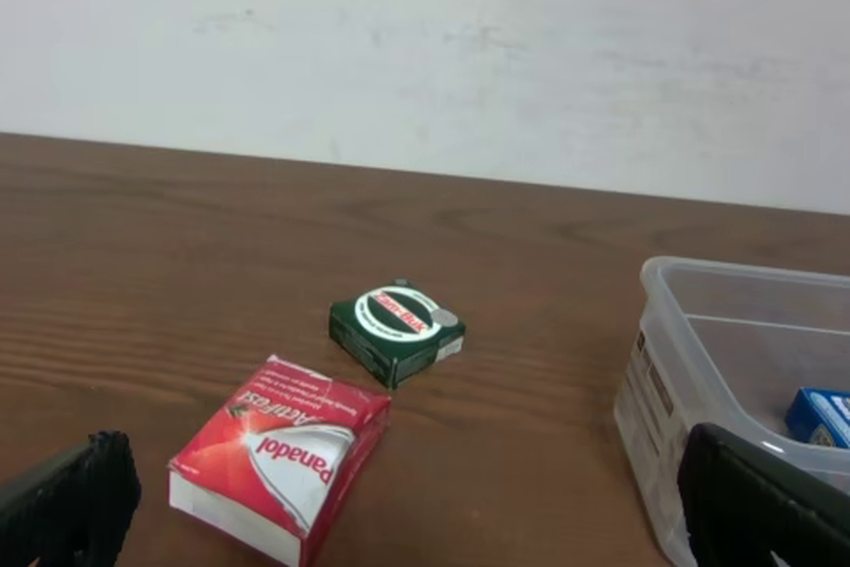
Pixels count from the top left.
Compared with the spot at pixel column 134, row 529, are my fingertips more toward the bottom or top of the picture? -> top
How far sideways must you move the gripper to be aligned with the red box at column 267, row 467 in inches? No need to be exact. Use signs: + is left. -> 2
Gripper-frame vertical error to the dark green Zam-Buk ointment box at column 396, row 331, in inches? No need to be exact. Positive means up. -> -5
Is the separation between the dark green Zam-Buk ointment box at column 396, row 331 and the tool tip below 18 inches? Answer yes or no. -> yes
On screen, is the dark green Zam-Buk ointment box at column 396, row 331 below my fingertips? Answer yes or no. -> no
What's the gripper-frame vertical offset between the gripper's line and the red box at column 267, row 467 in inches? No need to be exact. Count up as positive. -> -5
